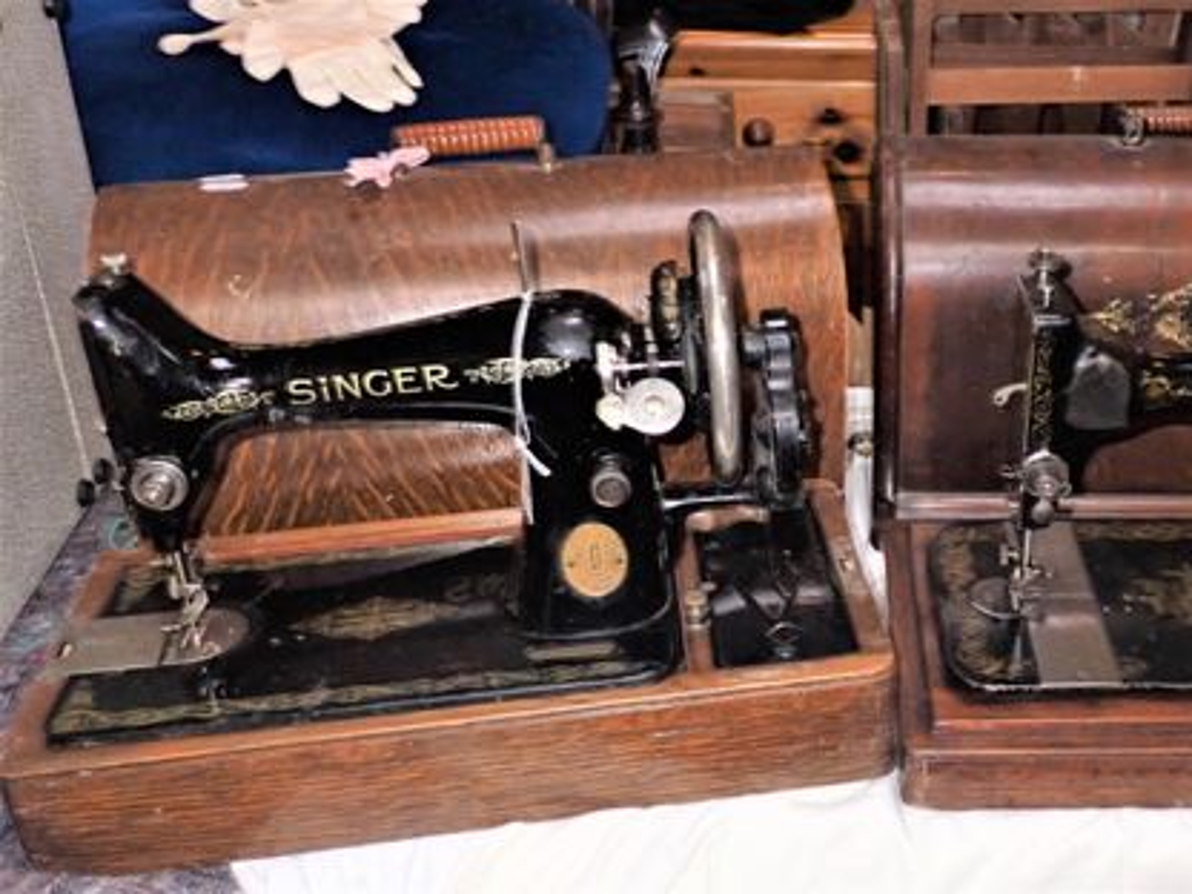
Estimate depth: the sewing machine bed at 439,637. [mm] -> 1110 millimeters
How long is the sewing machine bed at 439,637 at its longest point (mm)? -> 410 millimeters
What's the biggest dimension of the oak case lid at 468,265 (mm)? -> 444 millimeters
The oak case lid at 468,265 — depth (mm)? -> 1226 millimeters
